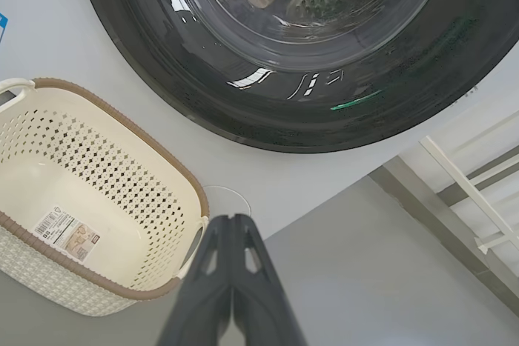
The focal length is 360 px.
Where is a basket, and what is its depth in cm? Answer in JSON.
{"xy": [75, 202], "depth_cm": 51.3}
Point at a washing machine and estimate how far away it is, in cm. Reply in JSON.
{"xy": [290, 30], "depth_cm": 41.9}
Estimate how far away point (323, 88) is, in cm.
40.3
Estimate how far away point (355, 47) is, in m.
0.39
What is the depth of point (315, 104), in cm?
40.9
